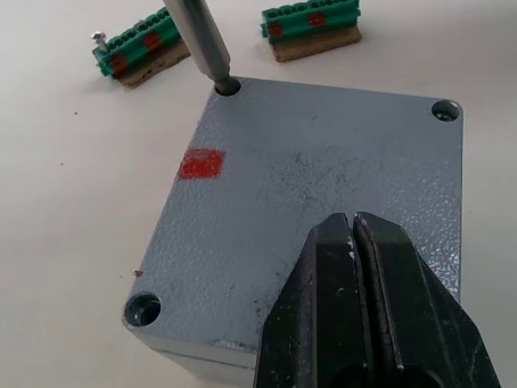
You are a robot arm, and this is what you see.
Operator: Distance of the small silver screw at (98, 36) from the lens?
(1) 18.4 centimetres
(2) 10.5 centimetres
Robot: (1) 18.4 centimetres
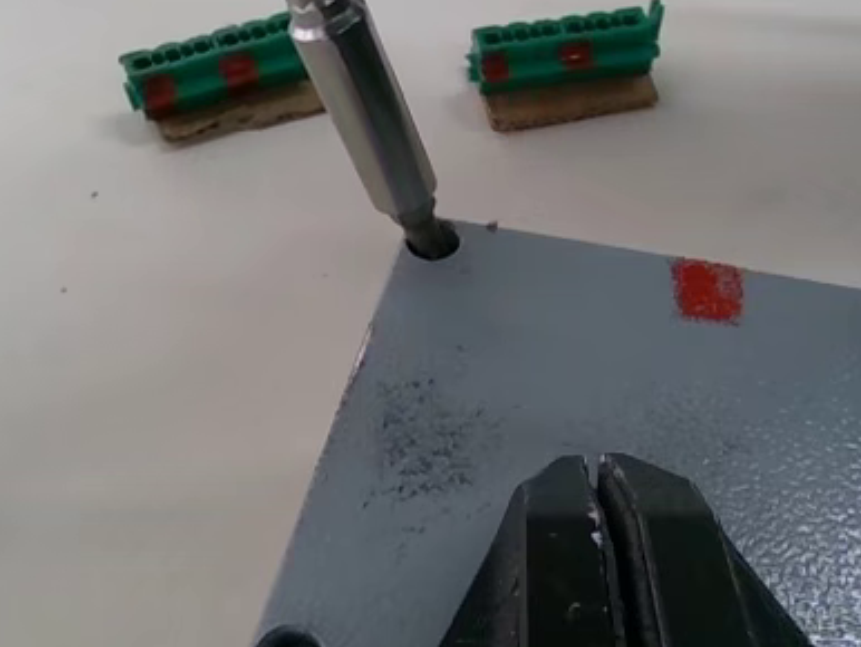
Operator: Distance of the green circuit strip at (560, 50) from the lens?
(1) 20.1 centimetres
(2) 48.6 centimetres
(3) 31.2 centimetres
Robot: (1) 20.1 centimetres
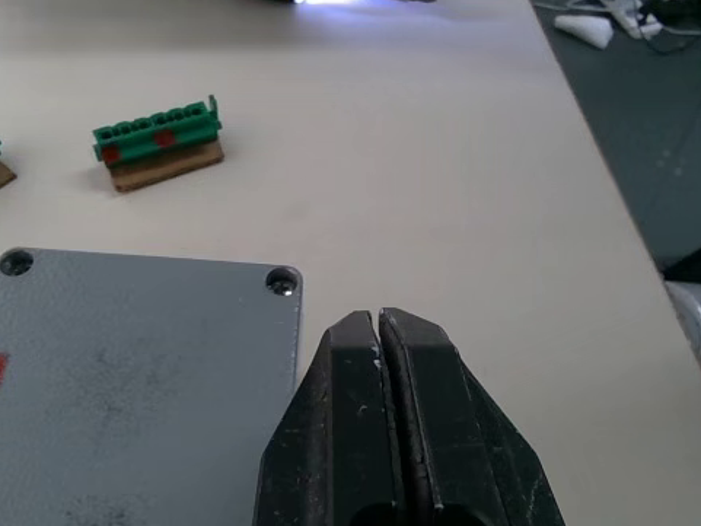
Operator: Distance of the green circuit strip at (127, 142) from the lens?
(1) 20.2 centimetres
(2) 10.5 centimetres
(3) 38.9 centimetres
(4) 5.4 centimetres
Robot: (1) 20.2 centimetres
